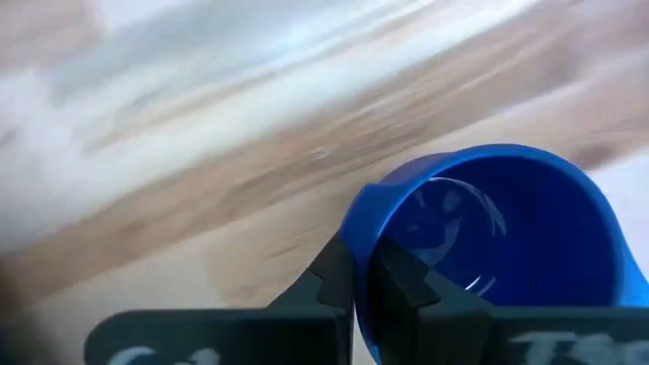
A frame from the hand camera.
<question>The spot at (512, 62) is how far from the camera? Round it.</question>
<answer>17 centimeters</answer>
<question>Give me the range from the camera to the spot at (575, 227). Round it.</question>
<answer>11 centimeters</answer>
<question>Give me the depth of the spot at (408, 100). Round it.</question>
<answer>17 centimeters</answer>
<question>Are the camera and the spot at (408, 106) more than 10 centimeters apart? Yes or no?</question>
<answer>Yes</answer>
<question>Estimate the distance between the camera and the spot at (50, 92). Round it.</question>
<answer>15 centimeters</answer>
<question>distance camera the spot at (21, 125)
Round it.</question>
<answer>15 centimeters</answer>
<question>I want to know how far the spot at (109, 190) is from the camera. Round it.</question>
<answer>16 centimeters</answer>
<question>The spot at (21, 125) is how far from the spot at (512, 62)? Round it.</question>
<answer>24 centimeters</answer>
